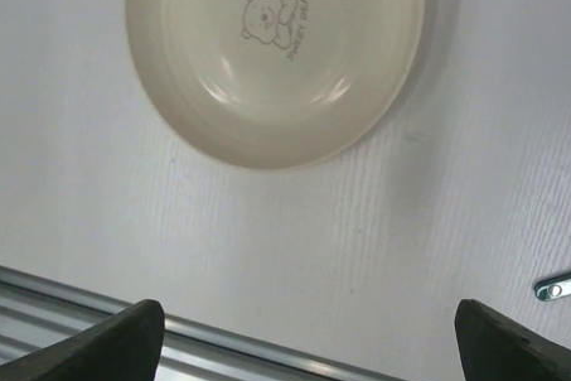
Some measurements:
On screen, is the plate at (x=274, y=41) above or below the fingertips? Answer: Above
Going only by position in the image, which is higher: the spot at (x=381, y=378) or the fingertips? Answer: The fingertips
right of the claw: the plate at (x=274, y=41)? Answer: No
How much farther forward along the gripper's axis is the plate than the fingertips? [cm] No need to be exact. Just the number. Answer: 23
